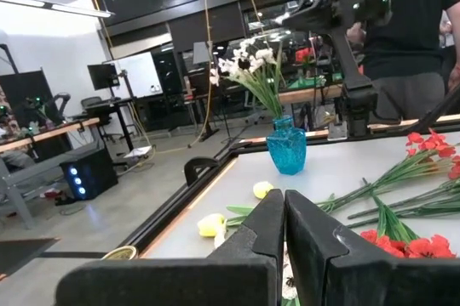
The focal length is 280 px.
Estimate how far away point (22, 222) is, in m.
2.968
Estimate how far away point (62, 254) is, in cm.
217.4
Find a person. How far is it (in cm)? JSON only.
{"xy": [408, 51], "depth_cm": 104.7}
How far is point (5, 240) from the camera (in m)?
2.643
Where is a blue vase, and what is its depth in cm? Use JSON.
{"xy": [286, 148], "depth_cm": 60.2}
